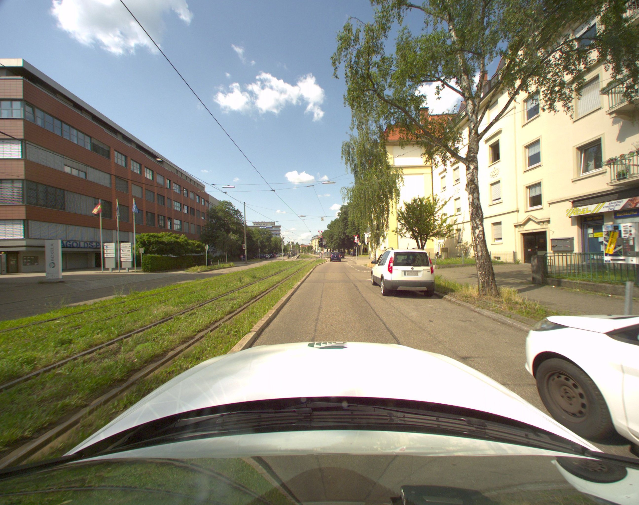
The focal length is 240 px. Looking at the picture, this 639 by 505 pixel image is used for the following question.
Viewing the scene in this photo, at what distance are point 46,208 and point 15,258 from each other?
594 centimetres

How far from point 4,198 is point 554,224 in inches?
2235

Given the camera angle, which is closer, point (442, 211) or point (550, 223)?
point (550, 223)

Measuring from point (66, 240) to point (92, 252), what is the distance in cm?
525

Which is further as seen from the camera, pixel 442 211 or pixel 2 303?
pixel 442 211

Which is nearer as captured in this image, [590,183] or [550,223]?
[590,183]

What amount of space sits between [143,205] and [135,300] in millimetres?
46138

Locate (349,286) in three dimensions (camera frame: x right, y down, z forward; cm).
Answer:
(113, 153, 1037)

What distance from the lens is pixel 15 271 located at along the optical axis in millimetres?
25500

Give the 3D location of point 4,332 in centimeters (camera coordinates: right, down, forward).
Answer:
(-671, 168, 502)

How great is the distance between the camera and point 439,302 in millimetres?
7054

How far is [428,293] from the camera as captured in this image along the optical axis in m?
7.96

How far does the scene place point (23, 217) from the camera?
25.4 metres

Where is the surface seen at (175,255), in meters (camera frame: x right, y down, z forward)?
(-17.09, 0.52, 27.55)

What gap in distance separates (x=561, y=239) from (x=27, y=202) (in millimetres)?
47376

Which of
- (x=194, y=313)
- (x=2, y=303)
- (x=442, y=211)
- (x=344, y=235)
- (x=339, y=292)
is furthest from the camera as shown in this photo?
(x=344, y=235)

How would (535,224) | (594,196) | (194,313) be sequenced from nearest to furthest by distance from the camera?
(194,313) < (594,196) < (535,224)

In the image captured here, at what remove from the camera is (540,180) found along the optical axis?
15.4 metres

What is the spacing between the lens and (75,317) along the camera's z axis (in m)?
6.08

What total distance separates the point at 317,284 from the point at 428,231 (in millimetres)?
17277

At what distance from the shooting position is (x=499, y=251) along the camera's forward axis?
1927cm

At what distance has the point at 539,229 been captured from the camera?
1564 cm

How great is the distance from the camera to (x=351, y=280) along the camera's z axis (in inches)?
499
